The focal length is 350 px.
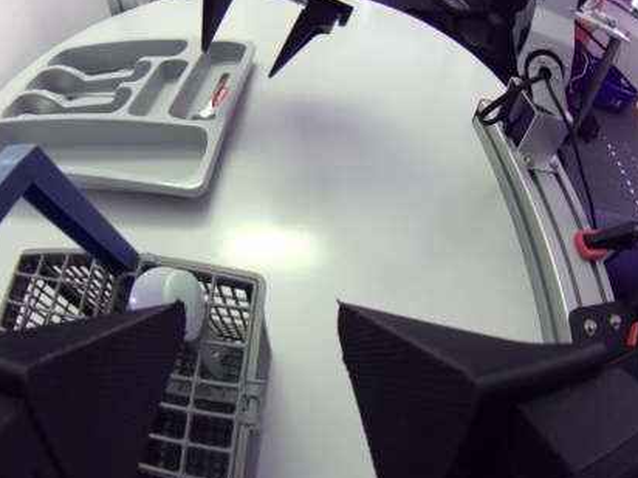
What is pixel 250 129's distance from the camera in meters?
0.382

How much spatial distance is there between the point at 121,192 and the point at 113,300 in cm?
22.7

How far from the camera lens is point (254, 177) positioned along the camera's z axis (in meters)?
0.343

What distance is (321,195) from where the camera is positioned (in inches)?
13.21

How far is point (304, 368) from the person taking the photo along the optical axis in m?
0.250

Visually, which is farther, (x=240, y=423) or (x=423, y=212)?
(x=423, y=212)

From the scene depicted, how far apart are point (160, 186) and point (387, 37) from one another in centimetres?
46.8

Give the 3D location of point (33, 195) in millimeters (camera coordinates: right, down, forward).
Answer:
(-94, -13, 88)

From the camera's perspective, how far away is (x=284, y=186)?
1.111 feet

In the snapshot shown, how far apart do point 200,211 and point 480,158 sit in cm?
32.0

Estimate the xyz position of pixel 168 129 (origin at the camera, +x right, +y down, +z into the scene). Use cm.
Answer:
(-15.7, -11.6, 33.2)

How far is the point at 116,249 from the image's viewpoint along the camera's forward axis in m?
0.137

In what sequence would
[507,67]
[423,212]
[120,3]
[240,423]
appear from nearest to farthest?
[240,423]
[423,212]
[120,3]
[507,67]

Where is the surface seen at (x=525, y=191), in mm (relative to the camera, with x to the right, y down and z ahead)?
(210, -44, 308)

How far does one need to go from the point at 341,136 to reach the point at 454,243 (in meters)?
0.170

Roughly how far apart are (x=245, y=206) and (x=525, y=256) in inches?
11.08

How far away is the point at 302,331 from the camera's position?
0.265 meters

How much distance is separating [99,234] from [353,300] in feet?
0.666

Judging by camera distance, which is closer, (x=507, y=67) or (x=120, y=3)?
(x=120, y=3)

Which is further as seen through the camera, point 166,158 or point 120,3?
point 120,3

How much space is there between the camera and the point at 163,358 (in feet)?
0.277

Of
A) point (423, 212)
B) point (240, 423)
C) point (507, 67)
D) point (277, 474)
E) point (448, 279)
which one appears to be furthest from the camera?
point (507, 67)

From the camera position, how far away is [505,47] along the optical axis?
773mm
